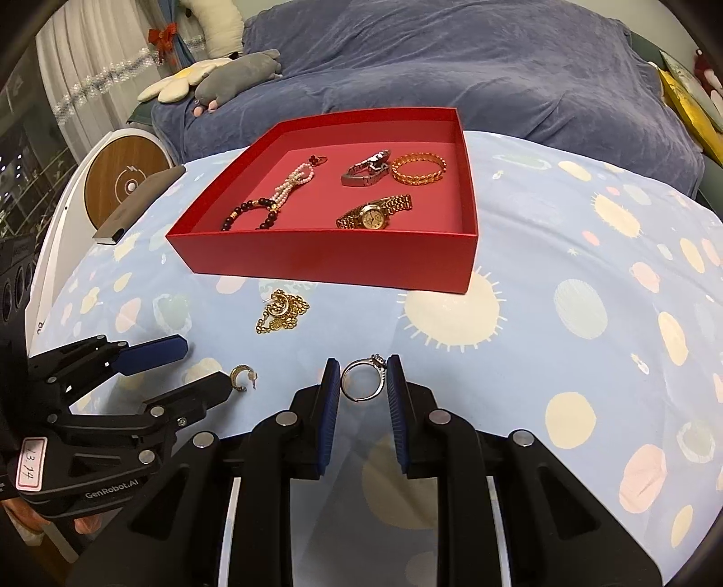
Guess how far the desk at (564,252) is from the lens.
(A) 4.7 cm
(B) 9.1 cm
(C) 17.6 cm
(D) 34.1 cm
(C) 17.6 cm
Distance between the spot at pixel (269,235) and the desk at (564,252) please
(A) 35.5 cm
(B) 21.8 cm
(B) 21.8 cm
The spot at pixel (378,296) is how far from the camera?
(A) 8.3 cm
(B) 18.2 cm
(B) 18.2 cm
